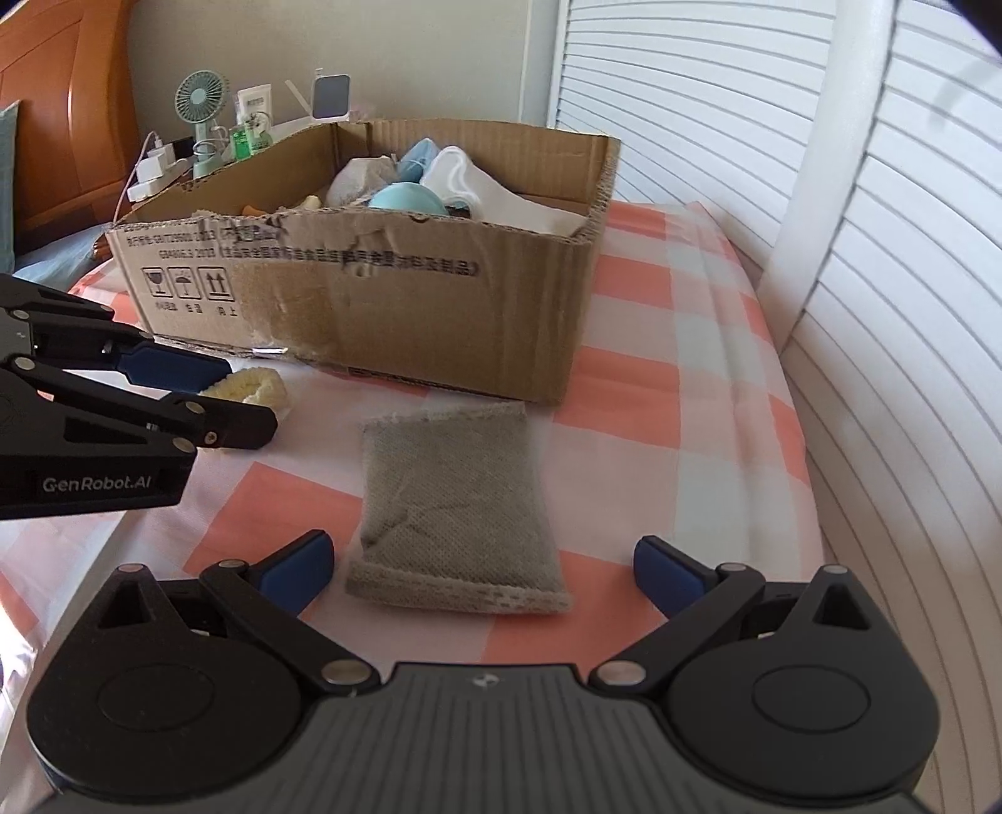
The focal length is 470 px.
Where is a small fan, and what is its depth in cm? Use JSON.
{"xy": [201, 101], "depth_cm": 54.1}
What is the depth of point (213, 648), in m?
0.06
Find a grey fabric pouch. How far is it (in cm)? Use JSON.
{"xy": [454, 511], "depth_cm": 15.2}
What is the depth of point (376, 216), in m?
0.14
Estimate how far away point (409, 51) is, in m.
0.70
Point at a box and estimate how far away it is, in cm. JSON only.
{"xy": [408, 295], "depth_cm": 16.5}
